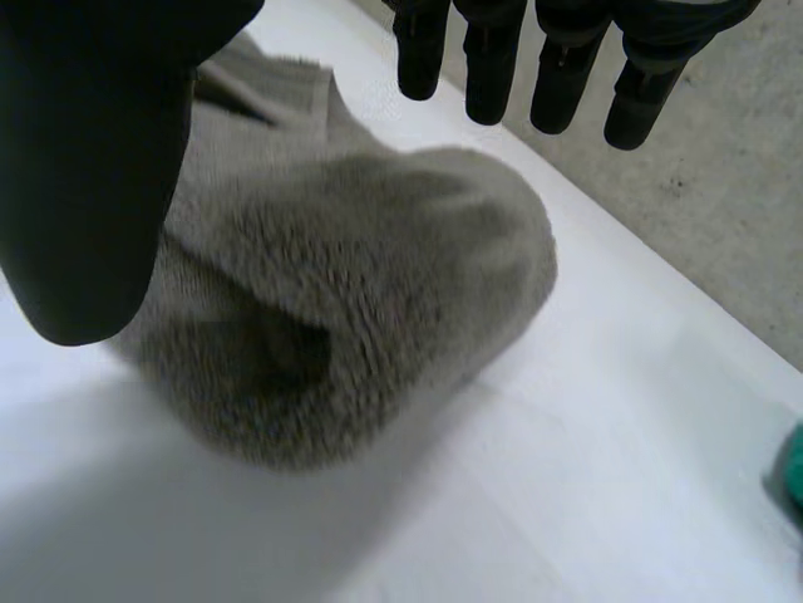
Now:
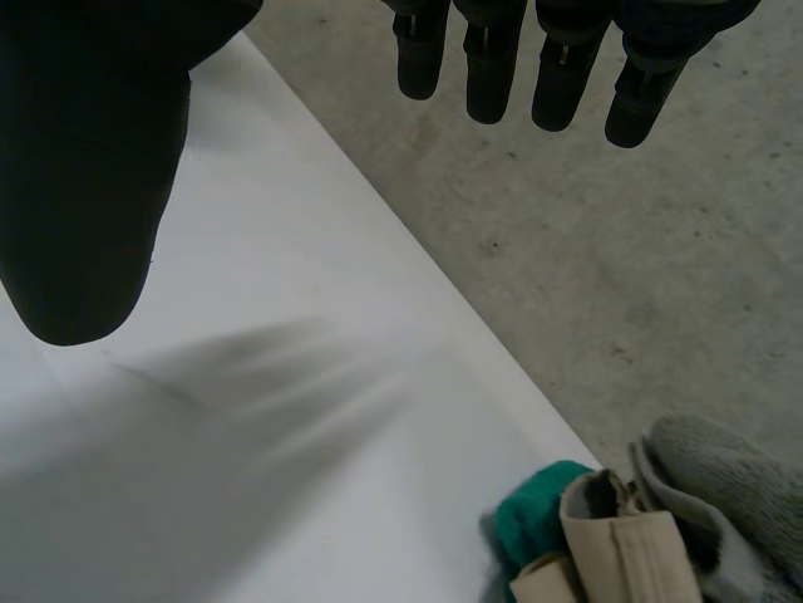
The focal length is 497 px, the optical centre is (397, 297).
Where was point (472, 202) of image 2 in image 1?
[646, 142]
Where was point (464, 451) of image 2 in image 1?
[718, 409]
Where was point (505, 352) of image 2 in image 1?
[707, 299]
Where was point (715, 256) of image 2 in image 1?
out of view
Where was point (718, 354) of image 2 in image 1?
out of view
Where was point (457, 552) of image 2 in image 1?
[756, 517]
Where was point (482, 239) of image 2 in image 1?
[663, 180]
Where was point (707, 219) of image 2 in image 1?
out of view
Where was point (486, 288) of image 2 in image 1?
[674, 232]
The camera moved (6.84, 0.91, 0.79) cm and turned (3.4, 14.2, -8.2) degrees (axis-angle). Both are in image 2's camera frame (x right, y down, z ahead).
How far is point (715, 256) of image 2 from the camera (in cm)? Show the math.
In image 1: out of view, so can't triangulate
Estimated depth ≈ 56.2 cm
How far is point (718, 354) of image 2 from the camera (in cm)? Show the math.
In image 1: out of view, so can't triangulate
Estimated depth ≈ 57.0 cm
